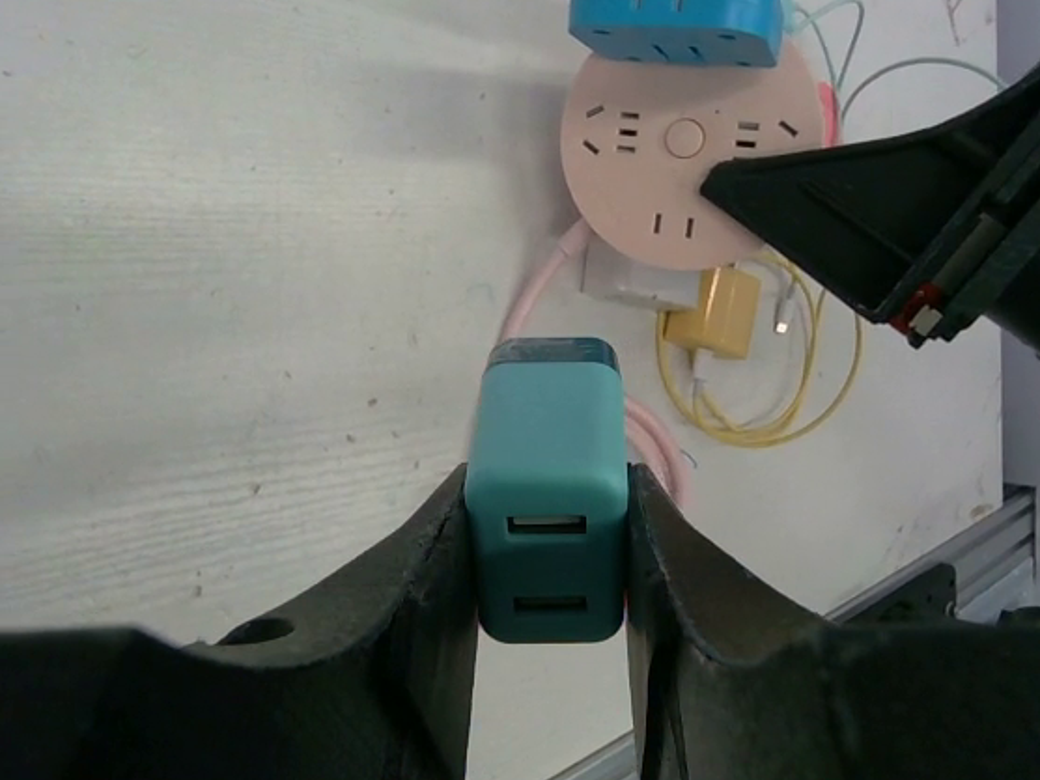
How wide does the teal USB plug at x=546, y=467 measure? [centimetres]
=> 2.5cm
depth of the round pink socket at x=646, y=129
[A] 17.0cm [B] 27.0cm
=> [B] 27.0cm
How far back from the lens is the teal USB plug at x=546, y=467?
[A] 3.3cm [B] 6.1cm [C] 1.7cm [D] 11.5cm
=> [D] 11.5cm
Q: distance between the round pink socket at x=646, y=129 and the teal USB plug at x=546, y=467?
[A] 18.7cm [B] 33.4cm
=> [A] 18.7cm
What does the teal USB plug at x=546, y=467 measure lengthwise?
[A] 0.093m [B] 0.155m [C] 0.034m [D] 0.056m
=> [D] 0.056m
